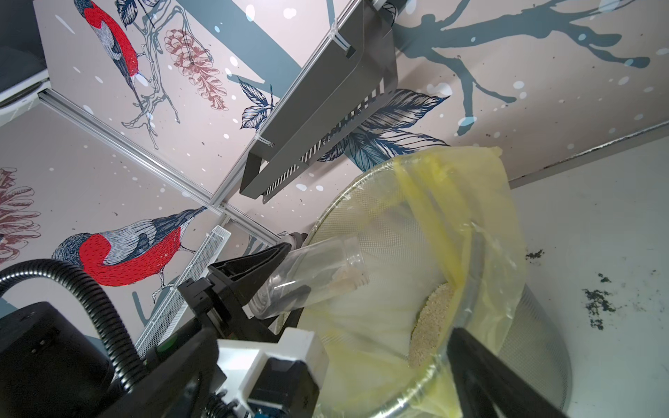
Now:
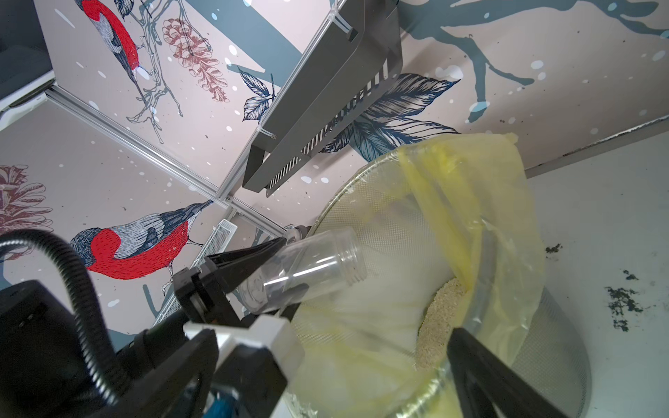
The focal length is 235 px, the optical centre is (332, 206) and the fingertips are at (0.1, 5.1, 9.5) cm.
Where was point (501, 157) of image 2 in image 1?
[488, 168]
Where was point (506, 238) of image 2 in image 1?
[493, 239]
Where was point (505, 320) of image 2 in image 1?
[492, 310]
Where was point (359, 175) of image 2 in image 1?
[356, 183]
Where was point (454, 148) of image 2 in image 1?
[446, 159]
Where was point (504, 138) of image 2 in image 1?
[490, 151]
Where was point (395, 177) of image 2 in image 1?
[391, 185]
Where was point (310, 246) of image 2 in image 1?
[316, 252]
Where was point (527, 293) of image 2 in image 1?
[511, 287]
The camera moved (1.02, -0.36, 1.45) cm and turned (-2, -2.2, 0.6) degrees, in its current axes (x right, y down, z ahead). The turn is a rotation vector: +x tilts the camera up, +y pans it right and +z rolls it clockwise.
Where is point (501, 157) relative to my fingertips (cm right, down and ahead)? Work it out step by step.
Match in image 1: (488, 168)
Lens distortion: small
Without the rotation = (488, 168) rotated by (2, 2.2, -0.6) degrees = (502, 157)
Shift in x = 502 - 501 = 1 px, too small to triangulate
Estimated depth ~ 17.9 cm
Right of the camera ~ 12.9 cm
Down from the camera ~ -3.4 cm
From the fingertips = (right, down, depth) - fingertips = (12.9, -3.4, 17.9) - (0.1, 5.1, 9.5) = (12.8, -8.5, 8.4) cm
Would closing now pinch that exact spot? no
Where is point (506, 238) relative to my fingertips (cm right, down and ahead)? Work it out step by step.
Match in image 1: (493, 239)
Lens distortion: small
Without the rotation = (493, 239) rotated by (2, 2.2, -0.6) degrees = (506, 230)
Shift in y = 230 - 238 = -8 px, too small to triangulate
Estimated depth ~ 13.4 cm
Right of the camera = (x - centre x) * depth / focal length = (506 - 332) * 13.4 / 235 = 9.9 cm
Down from the camera = (y - centre y) * depth / focal length = (238 - 206) * 13.4 / 235 = 1.8 cm
From the fingertips = (right, down, depth) - fingertips = (9.9, 1.8, 13.4) - (0.1, 5.1, 9.5) = (9.8, -3.3, 3.9) cm
Would closing now pinch that exact spot? no
